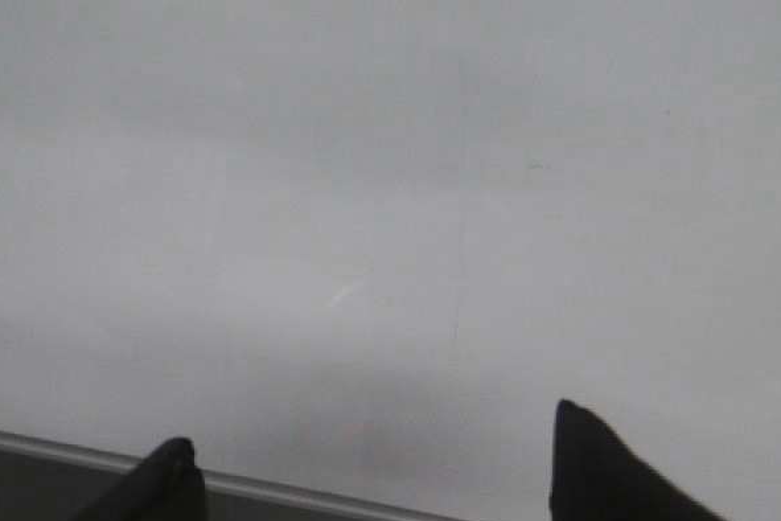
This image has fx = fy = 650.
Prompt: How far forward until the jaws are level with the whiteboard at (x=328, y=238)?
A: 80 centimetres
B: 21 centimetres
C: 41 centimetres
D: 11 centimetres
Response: B

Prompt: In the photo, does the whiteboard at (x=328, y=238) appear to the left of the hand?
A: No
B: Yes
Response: B

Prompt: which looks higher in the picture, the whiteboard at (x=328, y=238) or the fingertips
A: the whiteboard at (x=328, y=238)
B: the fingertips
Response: A

